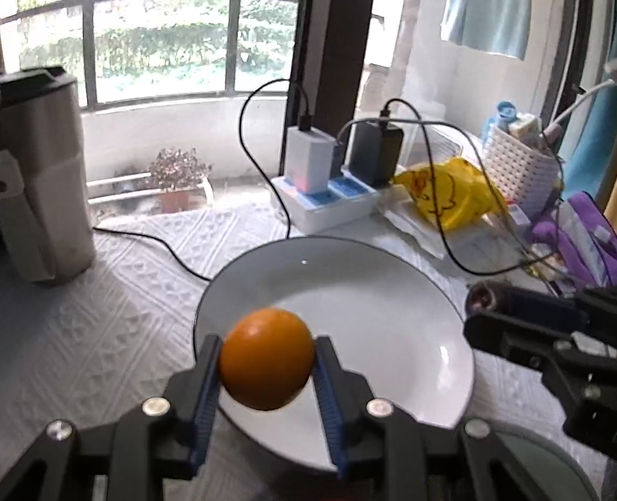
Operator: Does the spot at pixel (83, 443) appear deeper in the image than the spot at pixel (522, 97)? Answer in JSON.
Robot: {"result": false}
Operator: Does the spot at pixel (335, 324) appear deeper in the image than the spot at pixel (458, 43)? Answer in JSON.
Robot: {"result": false}
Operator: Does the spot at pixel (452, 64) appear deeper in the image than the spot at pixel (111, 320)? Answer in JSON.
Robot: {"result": true}
